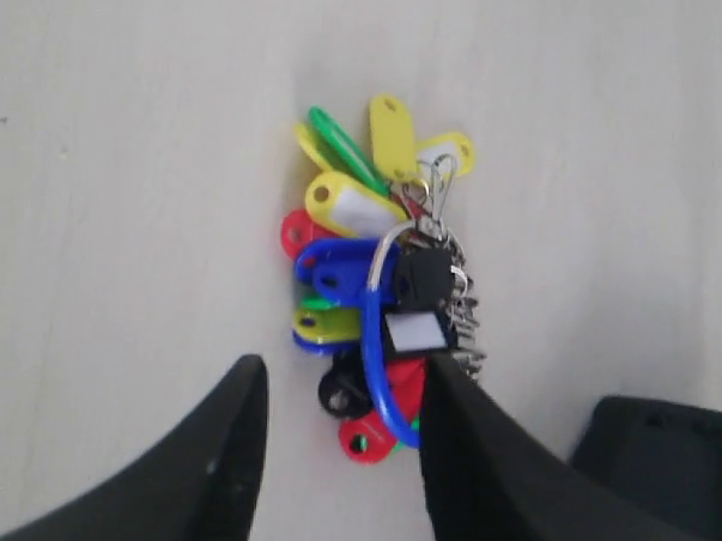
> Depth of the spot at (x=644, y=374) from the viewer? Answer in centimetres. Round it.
Approximately 37 cm.
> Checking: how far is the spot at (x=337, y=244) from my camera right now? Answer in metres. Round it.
Approximately 0.22 m.
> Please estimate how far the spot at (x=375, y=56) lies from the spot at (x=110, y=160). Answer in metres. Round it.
Approximately 0.14 m.
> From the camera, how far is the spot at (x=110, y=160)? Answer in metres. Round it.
Approximately 0.20 m.
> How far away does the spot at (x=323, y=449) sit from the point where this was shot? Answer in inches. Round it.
Approximately 9 in.
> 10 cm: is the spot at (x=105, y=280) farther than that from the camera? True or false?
True.
